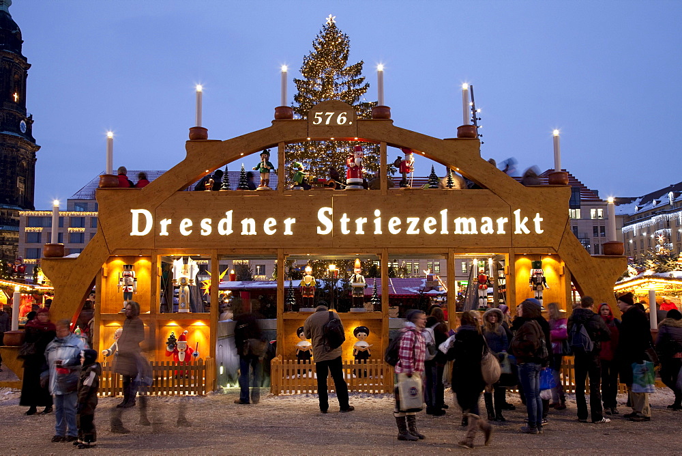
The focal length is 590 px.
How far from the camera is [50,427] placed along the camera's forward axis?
28.6 ft

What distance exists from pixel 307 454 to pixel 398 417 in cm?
135

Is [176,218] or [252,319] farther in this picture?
[176,218]

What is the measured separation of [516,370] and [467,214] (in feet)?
13.5

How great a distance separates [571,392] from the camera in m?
11.4

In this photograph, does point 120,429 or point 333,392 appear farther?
point 333,392

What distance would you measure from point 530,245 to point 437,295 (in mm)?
8973

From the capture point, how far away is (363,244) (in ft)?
39.7

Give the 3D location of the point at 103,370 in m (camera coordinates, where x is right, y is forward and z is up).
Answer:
(-4.59, 11.39, -2.75)

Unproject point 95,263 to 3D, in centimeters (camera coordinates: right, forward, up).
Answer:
(-505, 1215, -72)

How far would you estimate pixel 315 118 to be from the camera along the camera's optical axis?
12188 mm

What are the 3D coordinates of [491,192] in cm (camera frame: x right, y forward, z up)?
(311, 1219, 73)

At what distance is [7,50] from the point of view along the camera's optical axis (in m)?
65.3

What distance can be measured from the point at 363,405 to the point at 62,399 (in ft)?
15.9

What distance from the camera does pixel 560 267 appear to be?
1262 centimetres

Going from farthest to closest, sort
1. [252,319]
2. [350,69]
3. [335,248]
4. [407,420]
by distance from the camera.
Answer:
[350,69]
[335,248]
[252,319]
[407,420]

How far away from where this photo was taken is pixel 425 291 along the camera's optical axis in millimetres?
19938

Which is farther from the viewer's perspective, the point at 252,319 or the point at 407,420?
the point at 252,319

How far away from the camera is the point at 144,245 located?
40.0 feet

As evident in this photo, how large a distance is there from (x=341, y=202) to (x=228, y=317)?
3320 millimetres

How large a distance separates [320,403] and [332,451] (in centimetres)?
257

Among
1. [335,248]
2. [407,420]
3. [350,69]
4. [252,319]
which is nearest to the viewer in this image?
[407,420]

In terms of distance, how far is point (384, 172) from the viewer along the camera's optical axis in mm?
12102
